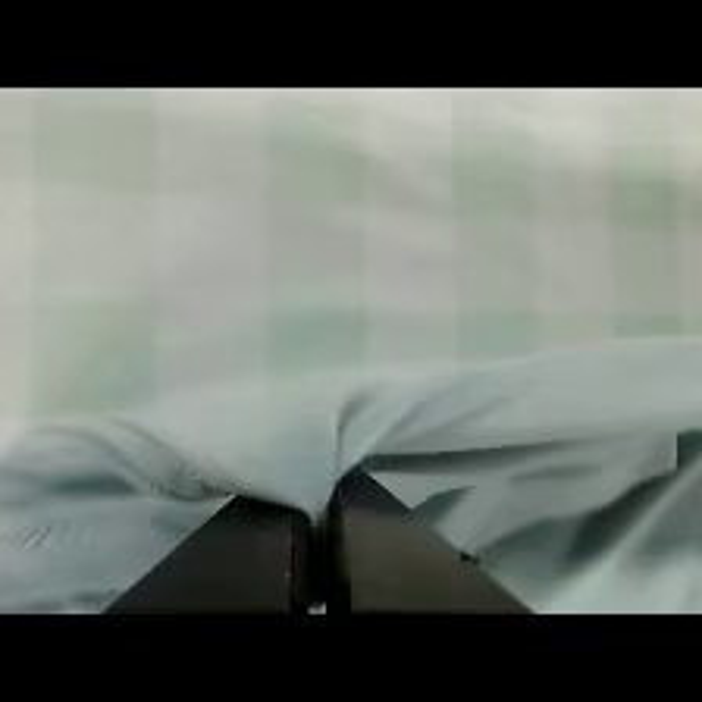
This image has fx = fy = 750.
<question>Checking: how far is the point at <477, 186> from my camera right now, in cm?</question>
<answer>About 30.2 centimeters</answer>
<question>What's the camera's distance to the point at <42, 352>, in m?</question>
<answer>About 0.241 meters</answer>
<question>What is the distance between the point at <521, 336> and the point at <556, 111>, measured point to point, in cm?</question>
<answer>About 9.9 centimeters</answer>
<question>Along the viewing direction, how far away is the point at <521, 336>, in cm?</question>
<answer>About 30.3 centimeters</answer>
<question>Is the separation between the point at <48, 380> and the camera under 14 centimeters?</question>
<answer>No</answer>
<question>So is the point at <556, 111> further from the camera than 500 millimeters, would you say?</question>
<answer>No</answer>
